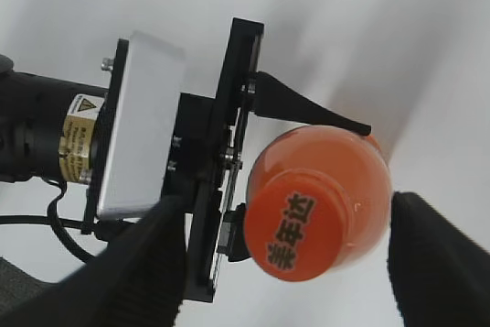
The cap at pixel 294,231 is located 0.2 inches from the end effector's fingertips.
